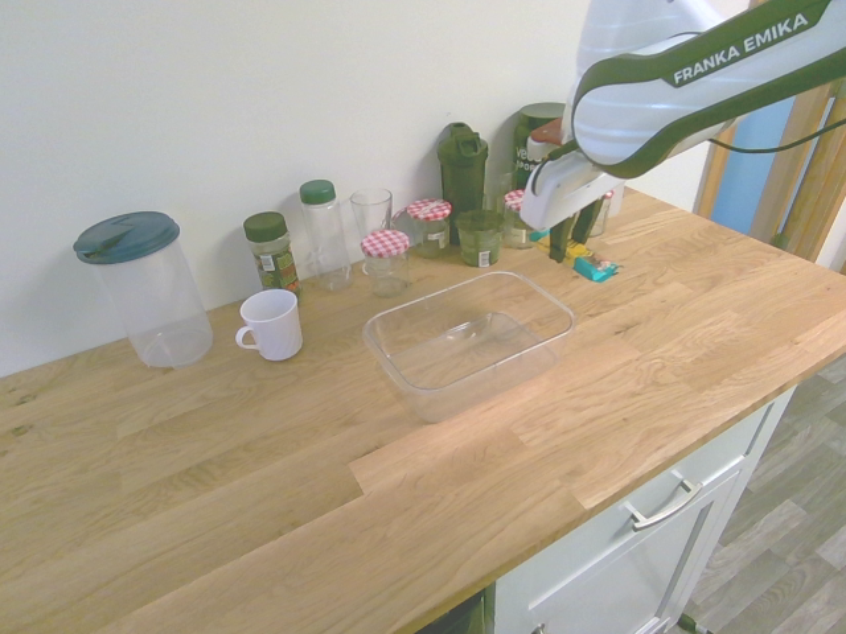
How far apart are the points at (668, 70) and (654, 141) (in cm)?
5.1
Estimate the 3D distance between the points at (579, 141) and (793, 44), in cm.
16.4
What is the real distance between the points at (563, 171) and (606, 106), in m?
0.15
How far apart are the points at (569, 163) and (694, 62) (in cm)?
21.2
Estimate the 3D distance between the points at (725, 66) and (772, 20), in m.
0.03
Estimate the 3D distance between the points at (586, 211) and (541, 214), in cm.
12.8
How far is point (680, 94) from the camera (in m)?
0.37
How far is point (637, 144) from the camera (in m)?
0.41
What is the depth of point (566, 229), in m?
0.66
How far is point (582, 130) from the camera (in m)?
0.44
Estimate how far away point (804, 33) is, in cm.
30.7
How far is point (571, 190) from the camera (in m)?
0.59
